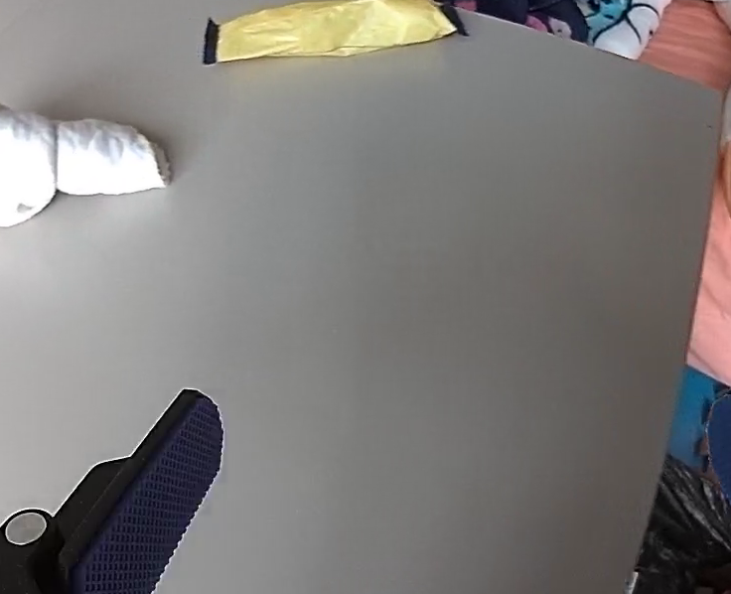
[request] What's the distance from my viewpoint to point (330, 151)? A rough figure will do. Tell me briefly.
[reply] It's 29 cm away.
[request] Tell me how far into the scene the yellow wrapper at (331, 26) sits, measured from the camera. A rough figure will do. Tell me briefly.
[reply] About 31 cm from the camera.
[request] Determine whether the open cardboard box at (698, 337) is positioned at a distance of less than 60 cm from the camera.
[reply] I can't tell, because I don't see any open cardboard box.
